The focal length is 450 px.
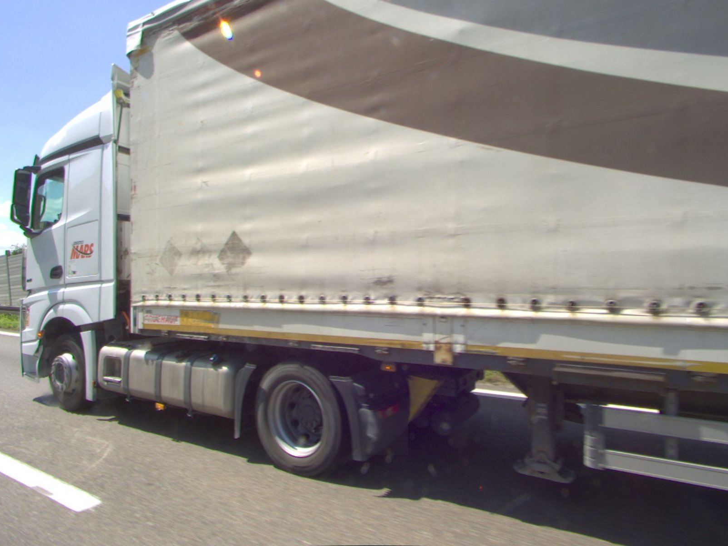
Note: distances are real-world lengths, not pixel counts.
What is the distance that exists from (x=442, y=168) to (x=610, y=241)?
1.08 m

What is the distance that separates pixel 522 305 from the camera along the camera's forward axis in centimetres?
265

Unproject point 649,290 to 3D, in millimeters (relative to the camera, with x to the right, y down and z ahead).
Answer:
(1508, 88, 2342)

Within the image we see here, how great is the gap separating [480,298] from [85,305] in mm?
4621

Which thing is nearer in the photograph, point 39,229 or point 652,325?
point 652,325

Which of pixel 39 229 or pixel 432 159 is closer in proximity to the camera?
pixel 432 159

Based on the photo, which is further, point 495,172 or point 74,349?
point 74,349

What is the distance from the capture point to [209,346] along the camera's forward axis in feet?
14.8

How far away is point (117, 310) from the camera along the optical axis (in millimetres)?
4864

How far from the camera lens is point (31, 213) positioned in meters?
5.51

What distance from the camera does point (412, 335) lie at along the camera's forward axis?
3.00 meters

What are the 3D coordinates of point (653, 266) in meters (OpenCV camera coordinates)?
(1.52, -0.03, 2.34)

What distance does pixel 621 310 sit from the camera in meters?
2.38

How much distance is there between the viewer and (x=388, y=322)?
3109mm

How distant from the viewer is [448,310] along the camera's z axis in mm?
2864

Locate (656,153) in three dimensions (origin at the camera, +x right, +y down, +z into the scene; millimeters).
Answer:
(1523, -596, 2319)

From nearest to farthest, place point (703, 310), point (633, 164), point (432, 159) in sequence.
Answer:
point (703, 310) → point (633, 164) → point (432, 159)

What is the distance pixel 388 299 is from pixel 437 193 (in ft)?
2.51

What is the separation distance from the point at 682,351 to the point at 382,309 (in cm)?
171

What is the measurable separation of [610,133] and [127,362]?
482 cm

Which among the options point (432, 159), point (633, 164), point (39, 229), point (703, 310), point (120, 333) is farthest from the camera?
point (39, 229)

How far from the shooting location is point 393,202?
121 inches

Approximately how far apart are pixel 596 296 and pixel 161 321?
3.75 meters
